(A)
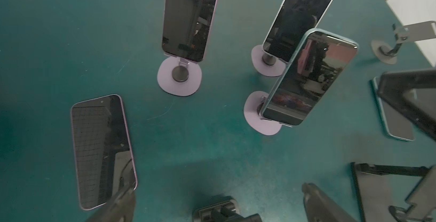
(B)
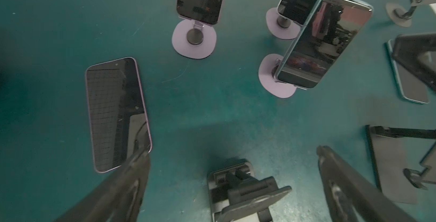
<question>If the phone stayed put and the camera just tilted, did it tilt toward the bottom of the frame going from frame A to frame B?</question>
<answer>yes</answer>
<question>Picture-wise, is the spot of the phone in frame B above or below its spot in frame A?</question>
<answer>above</answer>
